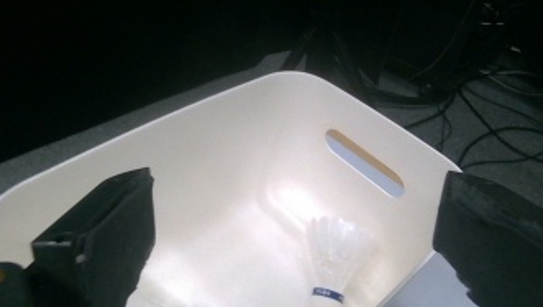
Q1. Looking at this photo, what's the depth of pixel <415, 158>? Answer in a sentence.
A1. Seen from the camera, pixel <415, 158> lies at a depth of 0.8 feet.

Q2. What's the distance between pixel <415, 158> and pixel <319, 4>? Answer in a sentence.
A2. A string stretched from pixel <415, 158> to pixel <319, 4> would measure 4.2 feet.

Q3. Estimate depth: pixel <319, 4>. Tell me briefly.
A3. Pixel <319, 4> is at a depth of 4.5 feet.

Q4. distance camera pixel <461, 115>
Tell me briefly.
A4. The distance between the lens and pixel <461, 115> is 5.0 feet.

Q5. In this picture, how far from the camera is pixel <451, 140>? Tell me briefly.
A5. From the lens, pixel <451, 140> is about 4.7 feet away.

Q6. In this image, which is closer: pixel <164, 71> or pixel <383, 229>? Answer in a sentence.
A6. Between pixel <164, 71> and pixel <383, 229>, the one that comes first in depth is pixel <383, 229>.

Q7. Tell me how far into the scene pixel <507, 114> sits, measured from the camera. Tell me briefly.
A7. The camera depth at pixel <507, 114> is 5.0 feet.

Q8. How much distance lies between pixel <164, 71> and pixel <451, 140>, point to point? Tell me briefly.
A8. The distance separating pixel <164, 71> and pixel <451, 140> is roughly 3.6 feet.

